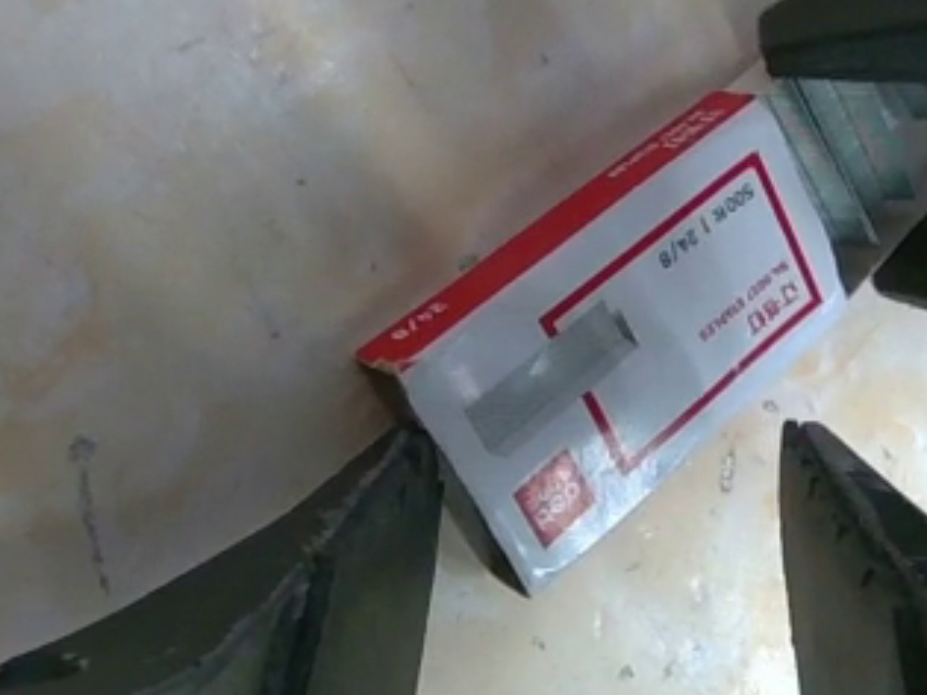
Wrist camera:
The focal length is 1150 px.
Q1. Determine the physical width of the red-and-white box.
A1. 1.5 inches

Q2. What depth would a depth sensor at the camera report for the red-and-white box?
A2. 5.9 inches

